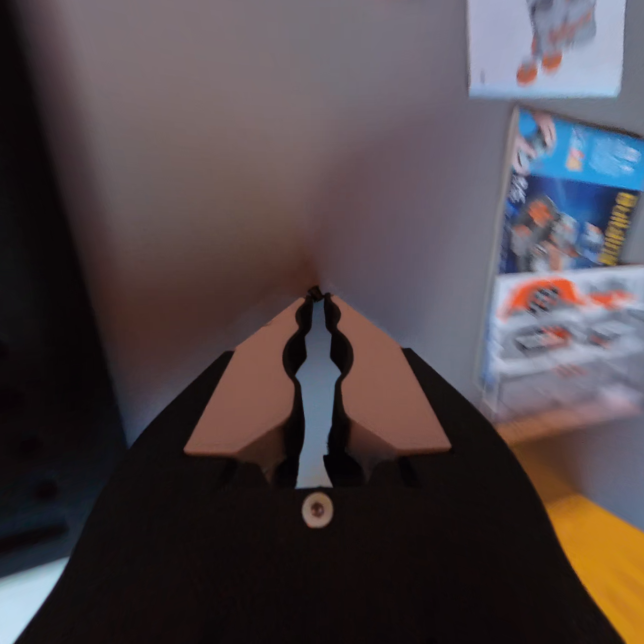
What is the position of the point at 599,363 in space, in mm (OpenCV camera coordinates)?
(239, 35, 233)

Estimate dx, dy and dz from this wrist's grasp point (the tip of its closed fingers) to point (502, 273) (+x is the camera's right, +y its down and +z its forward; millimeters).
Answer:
(128, -21, 35)

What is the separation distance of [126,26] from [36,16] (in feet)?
0.105

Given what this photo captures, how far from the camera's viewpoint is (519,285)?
19.4 cm

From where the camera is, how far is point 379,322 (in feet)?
0.567

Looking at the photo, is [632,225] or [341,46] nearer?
[341,46]

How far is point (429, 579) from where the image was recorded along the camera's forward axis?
1.66 inches

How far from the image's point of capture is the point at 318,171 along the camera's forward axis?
0.148m

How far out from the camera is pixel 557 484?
0.250 m

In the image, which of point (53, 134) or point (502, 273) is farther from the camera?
point (502, 273)

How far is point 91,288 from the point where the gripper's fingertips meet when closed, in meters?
0.111

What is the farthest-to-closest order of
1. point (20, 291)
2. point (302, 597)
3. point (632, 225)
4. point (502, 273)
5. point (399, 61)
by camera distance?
point (632, 225), point (502, 273), point (399, 61), point (20, 291), point (302, 597)

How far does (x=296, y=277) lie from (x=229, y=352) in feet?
0.234

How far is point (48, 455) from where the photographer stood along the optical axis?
4.63 inches

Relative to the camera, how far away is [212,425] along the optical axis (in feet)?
0.230

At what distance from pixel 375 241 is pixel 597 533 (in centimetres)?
31.0

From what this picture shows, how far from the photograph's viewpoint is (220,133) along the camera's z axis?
5.23 inches

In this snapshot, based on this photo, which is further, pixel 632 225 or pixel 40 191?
pixel 632 225

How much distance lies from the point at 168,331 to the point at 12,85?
0.364 feet

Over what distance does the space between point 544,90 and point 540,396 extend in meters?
0.220

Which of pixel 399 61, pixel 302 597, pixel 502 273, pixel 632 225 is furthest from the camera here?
pixel 632 225

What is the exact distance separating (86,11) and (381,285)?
0.182 meters

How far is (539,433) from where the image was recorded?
23.1 centimetres

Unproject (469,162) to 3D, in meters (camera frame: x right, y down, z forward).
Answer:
(0.093, -0.101, 0.170)

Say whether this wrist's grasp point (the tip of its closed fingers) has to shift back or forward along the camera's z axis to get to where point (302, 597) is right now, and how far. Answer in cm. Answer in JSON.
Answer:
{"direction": "back", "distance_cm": 11.3}

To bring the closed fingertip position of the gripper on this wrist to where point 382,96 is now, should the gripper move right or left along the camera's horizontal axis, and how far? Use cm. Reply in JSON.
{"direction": "right", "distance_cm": 3.5}

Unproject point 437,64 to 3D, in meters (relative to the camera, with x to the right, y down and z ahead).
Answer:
(0.066, -0.148, 0.155)
